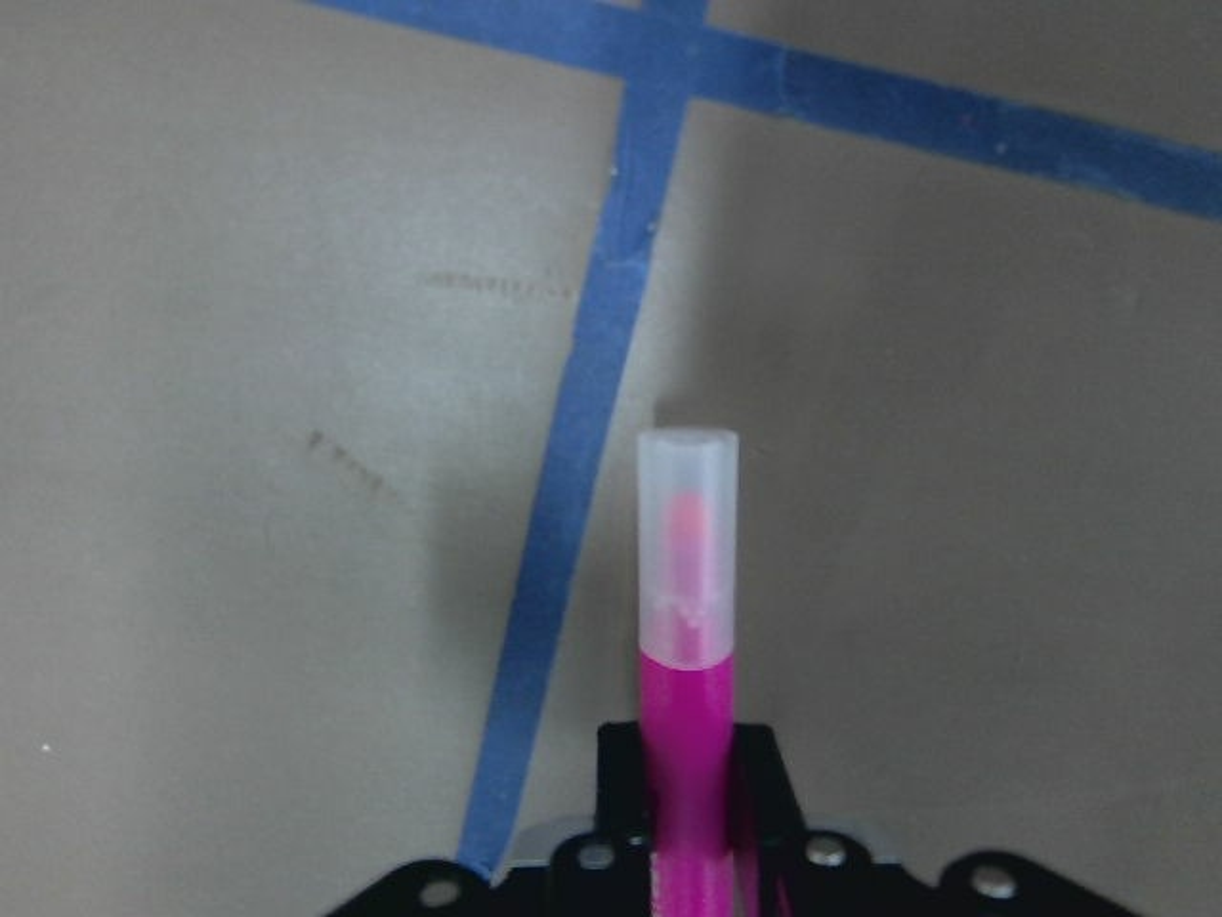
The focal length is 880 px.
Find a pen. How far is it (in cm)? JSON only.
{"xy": [684, 467], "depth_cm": 13.7}
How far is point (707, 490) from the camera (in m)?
0.14
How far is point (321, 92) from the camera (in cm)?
14.1
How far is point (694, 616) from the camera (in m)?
0.14
